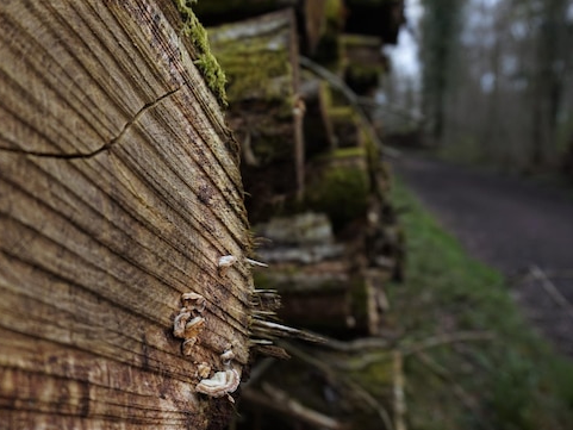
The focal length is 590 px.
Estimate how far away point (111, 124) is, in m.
0.465
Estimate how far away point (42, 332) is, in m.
0.422
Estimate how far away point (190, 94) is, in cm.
54.2
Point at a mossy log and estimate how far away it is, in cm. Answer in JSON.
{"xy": [263, 105], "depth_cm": 88.8}
